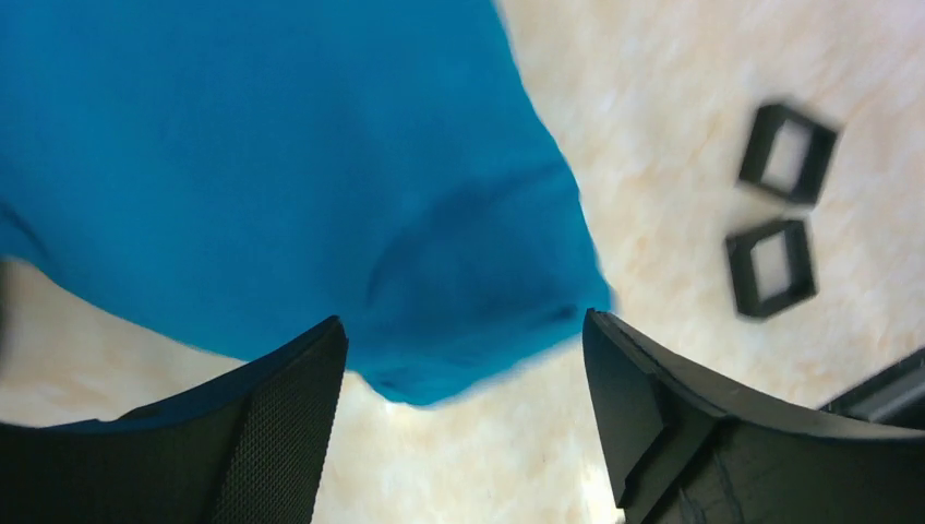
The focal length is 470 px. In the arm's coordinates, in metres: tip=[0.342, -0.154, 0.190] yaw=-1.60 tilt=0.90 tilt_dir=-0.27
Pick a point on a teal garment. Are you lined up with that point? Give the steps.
Teal garment: pixel (284, 166)
Going straight down, the gripper lands at: (404, 292)
Offset right in the image ≈ -0.068 m
Offset up in the image ≈ 0.070 m
Image right, in the arm's axes = (cos(yaw), sin(yaw)) = (cos(-1.60), sin(-1.60)) = (-0.029, -1.000)
Image up, in the arm's axes = (-sin(yaw), cos(yaw)) = (1.000, -0.029)
Move = offset right · image right + offset up · image up = -0.068 · (-0.029, -1.000) + 0.070 · (1.000, -0.029) = (0.072, 0.066) m
New position = tip + move = (0.342, -0.154) + (0.072, 0.066) = (0.414, -0.088) m
Length of the move = √(0.072² + 0.066²) = 0.098 m
Lined up (within 0.02 m)? 0.098 ≥ 0.02, so no
